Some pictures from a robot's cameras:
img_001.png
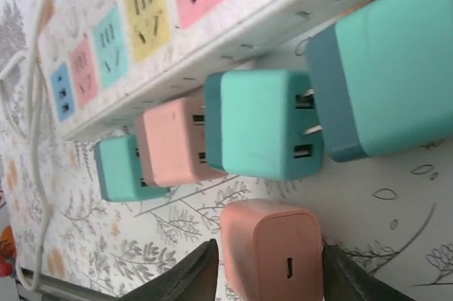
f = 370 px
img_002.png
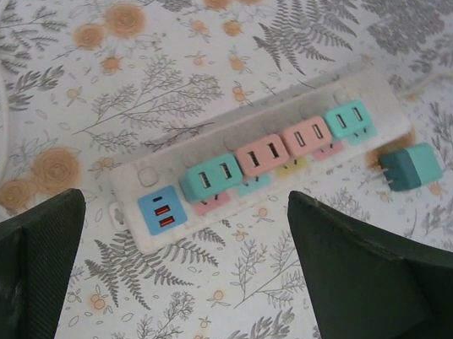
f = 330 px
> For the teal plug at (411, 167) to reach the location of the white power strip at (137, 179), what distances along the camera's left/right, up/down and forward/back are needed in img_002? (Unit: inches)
Left by 10.6 inches; down by 0.3 inches; back by 1.7 inches.
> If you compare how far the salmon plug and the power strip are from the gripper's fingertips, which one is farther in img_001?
The power strip.
